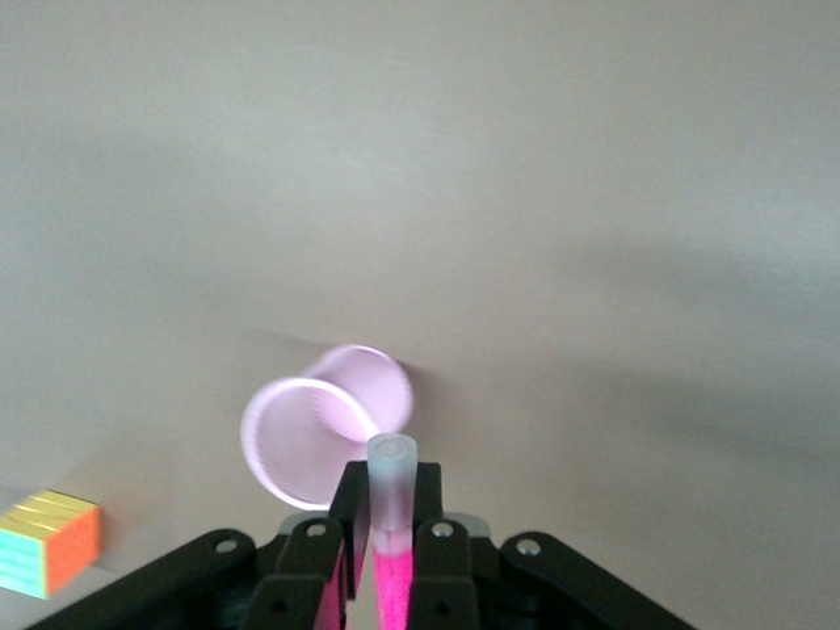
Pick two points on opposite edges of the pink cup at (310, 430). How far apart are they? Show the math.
Actual size ≈ 12.8 cm
Edges: (261, 483), (383, 353)
Size in pixels = sqrt((383 - 261)^2 + (483 - 353)^2) = 178 px
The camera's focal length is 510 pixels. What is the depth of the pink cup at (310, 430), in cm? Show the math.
Distance from the camera = focal length * actual size / size in pixels = 510 * 12.8 / 178 = 36.7 cm
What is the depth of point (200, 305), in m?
0.427
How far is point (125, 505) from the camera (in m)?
0.485
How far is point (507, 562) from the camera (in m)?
0.109
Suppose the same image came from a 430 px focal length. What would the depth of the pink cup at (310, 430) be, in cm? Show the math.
Distance from the camera = focal length * actual size / size in pixels = 430 * 12.8 / 178 = 30.9 cm
